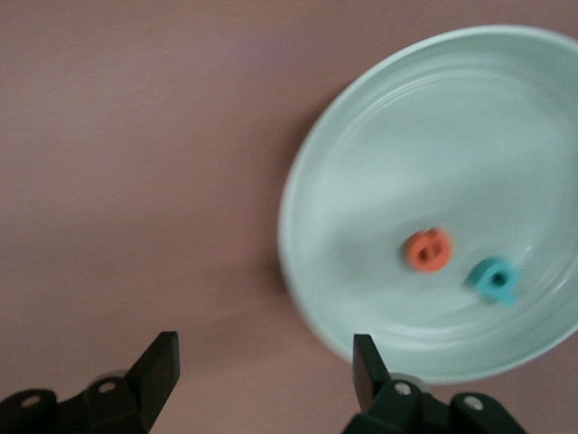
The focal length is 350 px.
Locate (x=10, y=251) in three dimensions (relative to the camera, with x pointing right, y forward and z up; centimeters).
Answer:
(-17.6, 21.7, -2.1)

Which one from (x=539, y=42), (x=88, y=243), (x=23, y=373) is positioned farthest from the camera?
(x=23, y=373)

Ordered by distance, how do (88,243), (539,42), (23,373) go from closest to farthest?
(539,42) < (88,243) < (23,373)

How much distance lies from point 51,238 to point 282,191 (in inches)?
5.77

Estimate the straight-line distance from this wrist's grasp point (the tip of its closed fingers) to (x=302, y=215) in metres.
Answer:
0.070

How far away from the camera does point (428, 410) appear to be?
0.340ft

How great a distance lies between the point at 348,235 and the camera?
21.0cm

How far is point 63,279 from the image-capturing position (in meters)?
0.223

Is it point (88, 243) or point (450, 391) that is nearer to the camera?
point (88, 243)

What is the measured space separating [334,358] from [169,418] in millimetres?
133

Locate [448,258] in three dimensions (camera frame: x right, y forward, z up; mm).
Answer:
(95, 211, -24)

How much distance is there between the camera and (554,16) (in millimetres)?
180

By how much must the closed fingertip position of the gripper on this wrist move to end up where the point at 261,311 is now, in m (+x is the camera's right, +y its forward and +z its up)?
(-0.009, 0.067, -0.002)

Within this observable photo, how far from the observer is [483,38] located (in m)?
0.163

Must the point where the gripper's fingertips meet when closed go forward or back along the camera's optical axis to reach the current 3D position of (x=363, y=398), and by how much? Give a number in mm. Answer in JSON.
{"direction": "back", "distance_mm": 36}

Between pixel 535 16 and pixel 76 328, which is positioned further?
pixel 76 328

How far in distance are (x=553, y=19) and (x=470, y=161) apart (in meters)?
0.081

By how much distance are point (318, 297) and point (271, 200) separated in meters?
0.064

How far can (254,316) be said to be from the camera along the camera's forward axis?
23.2 centimetres

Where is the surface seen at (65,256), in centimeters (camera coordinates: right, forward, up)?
(-14.2, 21.8, -2.4)

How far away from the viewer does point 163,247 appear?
0.217 meters

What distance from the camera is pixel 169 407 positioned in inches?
10.04

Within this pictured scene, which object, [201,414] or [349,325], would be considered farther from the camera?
[201,414]

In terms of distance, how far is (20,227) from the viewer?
21.2cm

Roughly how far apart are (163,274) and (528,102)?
0.235 meters

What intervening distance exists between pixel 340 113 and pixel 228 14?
78 millimetres

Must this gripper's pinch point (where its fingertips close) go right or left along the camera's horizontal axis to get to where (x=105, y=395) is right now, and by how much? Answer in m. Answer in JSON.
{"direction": "left", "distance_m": 0.046}
